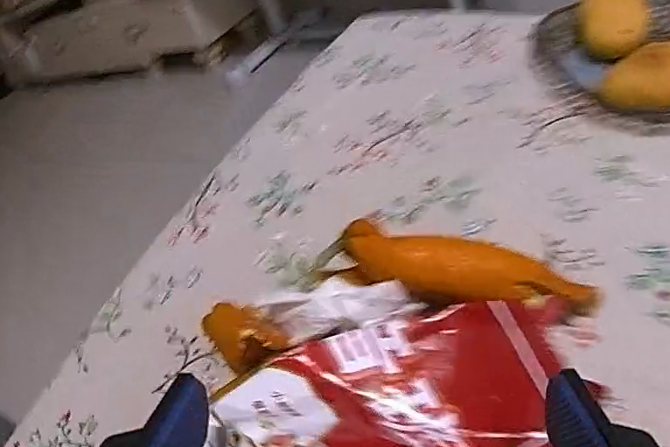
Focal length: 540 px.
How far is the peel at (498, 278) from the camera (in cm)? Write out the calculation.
True span ≈ 9.8 cm
Opposite edges: (341, 249), (599, 298)
Span in pixels = √((599 − 341)² + (298 − 249)²) = 263 px
Depth = focal length × true span / span in pixels = 540 × 9.8 / 263 = 20.1 cm
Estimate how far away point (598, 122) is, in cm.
27.0
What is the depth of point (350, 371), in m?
0.158
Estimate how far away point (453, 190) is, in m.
0.261
